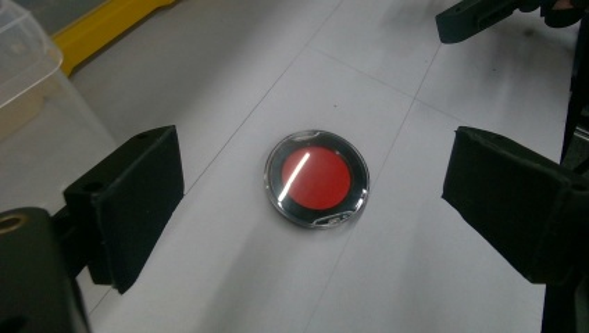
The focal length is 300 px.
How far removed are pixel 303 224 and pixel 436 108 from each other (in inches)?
5.45

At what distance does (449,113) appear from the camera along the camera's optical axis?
222 millimetres

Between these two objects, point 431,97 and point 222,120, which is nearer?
point 222,120

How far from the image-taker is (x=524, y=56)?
0.26 metres

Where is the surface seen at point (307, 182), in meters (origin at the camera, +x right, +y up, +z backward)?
(0.008, -0.009, -0.175)

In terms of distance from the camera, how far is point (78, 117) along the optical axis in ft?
0.61

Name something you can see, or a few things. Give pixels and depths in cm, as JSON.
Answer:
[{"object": "disc", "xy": [317, 178], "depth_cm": 17.7}]

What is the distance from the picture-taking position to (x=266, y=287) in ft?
0.51

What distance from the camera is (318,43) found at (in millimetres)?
240

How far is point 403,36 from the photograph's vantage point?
25.6 cm

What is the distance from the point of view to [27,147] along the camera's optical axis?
17.4 cm

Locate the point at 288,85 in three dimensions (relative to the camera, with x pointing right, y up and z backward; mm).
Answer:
(-5, 59, -217)

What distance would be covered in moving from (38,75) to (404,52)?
0.24 meters

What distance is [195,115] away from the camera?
7.75 inches

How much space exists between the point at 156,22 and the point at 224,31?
0.05 metres

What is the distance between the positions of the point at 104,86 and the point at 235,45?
9.5 cm

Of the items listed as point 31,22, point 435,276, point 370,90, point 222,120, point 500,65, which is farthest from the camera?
point 500,65

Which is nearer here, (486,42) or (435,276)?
(435,276)
